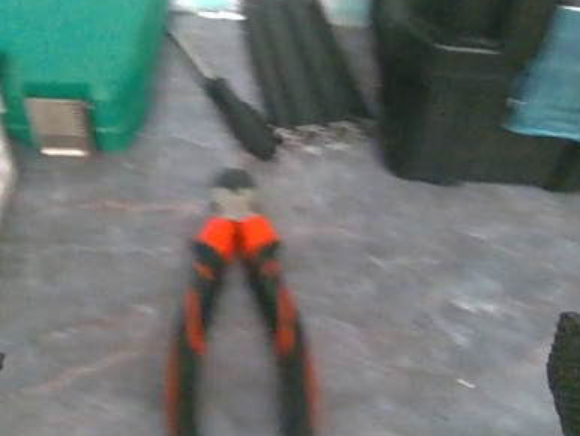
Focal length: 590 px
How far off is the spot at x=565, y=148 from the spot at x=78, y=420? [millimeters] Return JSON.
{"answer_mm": 278}
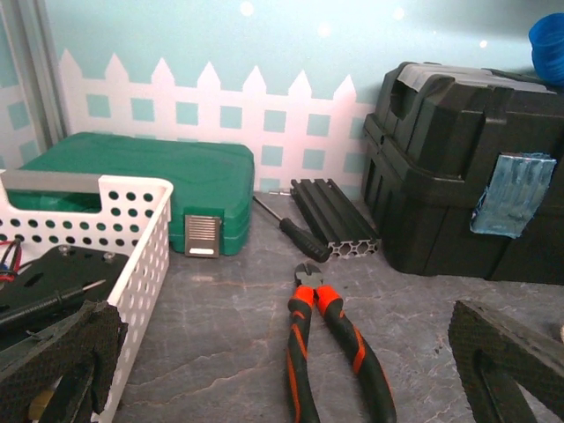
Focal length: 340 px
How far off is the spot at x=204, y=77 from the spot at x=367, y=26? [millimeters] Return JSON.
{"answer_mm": 214}
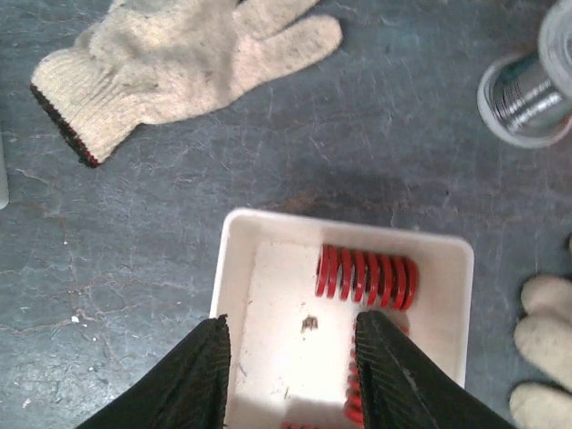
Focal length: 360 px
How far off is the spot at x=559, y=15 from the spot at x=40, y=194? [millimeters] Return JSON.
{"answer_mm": 310}
